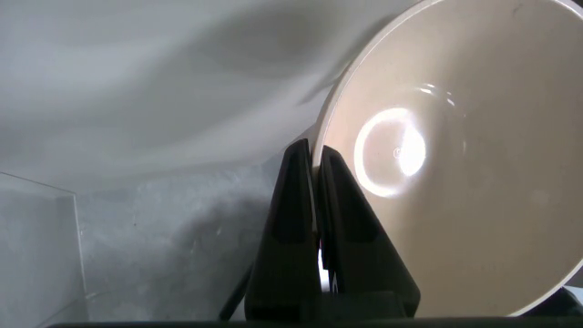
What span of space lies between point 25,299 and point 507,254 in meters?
0.597

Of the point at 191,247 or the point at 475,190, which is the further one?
the point at 191,247

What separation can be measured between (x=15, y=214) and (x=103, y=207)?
0.742 feet

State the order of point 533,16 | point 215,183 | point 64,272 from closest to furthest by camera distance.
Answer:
1. point 533,16
2. point 64,272
3. point 215,183

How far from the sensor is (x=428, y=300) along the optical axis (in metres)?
0.161

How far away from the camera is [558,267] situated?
15.6cm

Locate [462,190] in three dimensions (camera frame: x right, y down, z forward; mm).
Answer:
(109, 14, 188)

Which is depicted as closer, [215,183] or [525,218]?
[525,218]

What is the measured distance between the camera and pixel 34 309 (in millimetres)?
447

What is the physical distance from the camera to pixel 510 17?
13.6cm

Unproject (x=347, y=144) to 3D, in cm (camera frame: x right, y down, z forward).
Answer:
(3.2, -1.4, 17.0)

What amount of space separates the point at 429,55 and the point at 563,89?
6.9cm

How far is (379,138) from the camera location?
7.13 inches

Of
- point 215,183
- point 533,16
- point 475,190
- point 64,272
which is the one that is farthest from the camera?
point 215,183

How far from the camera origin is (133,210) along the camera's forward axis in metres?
0.689

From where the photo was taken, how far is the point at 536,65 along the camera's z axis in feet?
0.492

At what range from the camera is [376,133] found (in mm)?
180

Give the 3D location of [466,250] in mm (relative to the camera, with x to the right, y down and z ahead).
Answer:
(106, 50, 178)

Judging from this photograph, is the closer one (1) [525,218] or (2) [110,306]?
(1) [525,218]

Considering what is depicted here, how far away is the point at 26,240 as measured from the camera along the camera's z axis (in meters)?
0.458

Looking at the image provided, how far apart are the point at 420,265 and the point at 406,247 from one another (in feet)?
0.041

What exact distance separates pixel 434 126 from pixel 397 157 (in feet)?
0.097

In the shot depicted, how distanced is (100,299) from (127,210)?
0.646ft
